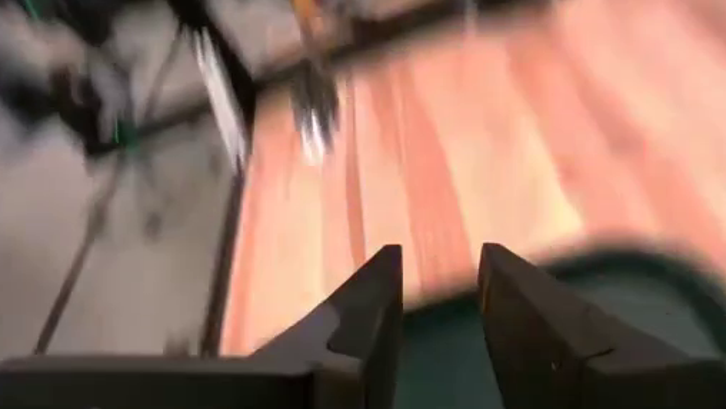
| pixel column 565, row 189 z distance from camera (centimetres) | 37.4 |
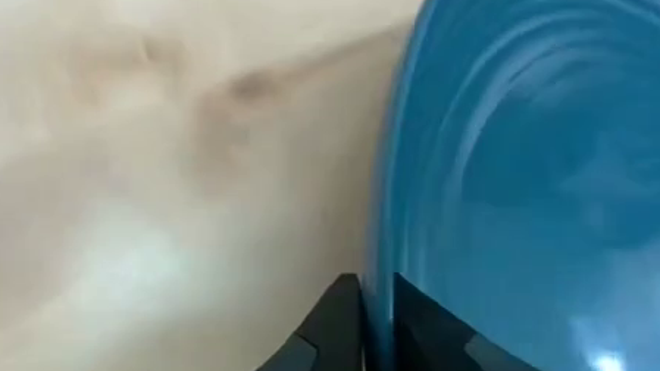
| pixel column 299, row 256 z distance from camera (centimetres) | 13.7 |
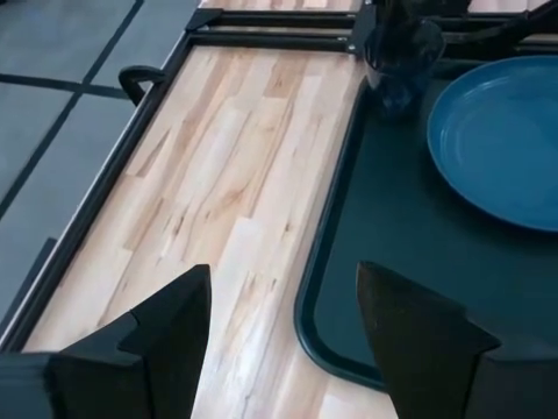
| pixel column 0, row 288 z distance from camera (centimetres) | 166.2 |
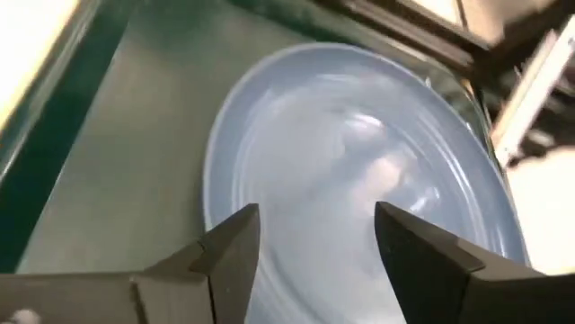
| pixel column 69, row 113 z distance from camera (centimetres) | 15.4 |
